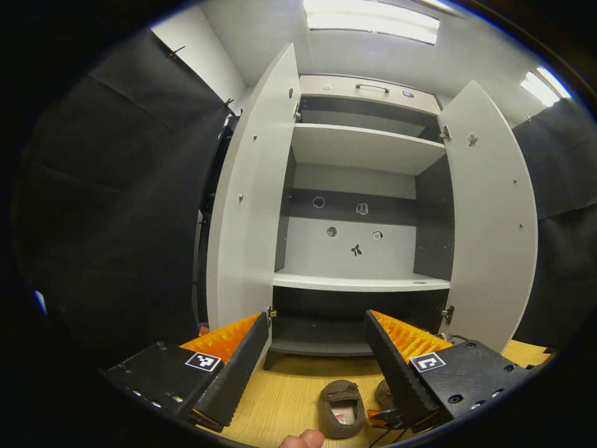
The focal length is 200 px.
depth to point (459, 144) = 34.0 centimetres.
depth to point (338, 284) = 40.1 centimetres.
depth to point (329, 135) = 47.2 centimetres.
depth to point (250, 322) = 13.5 centimetres.
